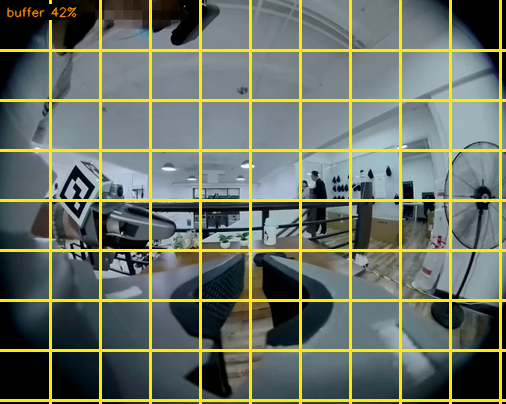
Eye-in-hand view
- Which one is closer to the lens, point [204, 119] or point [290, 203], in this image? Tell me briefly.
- Comparing how far point [204, 119] and point [290, 203] are from the camera, the nearer is point [290, 203].
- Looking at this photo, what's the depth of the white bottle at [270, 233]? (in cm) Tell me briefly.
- Seen from the camera, the white bottle at [270, 233] lies at a depth of 77 cm.
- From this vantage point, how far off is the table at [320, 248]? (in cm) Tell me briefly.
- The depth of the table at [320, 248] is 65 cm.
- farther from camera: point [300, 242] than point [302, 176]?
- no
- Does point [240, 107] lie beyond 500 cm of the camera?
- no
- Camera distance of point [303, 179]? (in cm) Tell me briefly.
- The estimated depth of point [303, 179] from the camera is 376 cm.
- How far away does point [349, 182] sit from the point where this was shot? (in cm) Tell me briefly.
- In this image, the depth of point [349, 182] is roughly 326 cm.
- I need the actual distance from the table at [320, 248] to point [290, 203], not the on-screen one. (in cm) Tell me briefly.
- Measured in 3D, the distance from the table at [320, 248] to point [290, 203] is 51 cm.
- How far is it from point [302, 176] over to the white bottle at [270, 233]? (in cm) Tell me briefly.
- The distance from point [302, 176] to the white bottle at [270, 233] is 348 cm.
